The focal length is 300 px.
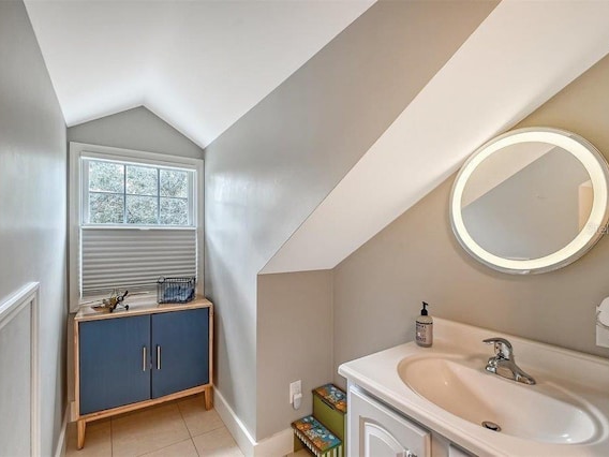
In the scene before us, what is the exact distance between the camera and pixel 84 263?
233cm

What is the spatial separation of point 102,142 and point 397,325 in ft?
8.44

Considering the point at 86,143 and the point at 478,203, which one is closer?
the point at 478,203

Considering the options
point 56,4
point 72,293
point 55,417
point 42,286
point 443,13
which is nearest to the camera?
point 443,13

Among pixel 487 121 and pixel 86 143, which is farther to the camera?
pixel 86 143

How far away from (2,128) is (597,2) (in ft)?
5.70

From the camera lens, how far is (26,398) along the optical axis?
1.08 meters

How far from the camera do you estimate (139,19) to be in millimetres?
1386

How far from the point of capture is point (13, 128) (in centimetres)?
97

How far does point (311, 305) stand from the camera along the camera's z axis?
2006 mm

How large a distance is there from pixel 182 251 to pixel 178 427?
1.36 meters

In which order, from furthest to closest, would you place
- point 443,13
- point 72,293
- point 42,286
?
1. point 72,293
2. point 42,286
3. point 443,13

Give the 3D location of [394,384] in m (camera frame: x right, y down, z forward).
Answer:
(0.32, 0.55, 1.06)

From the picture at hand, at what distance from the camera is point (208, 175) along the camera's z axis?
8.82 feet

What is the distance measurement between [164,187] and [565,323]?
2821 millimetres

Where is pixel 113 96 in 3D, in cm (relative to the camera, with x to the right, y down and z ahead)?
(-133, -92, 211)

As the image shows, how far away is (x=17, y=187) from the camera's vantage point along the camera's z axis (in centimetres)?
102

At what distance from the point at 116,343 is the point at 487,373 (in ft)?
7.31

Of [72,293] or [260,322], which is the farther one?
[72,293]

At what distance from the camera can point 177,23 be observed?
4.69 feet

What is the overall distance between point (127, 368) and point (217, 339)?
24.5 inches

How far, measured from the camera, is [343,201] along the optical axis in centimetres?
137

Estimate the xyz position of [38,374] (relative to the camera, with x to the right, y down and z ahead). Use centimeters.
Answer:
(-107, 59, 122)
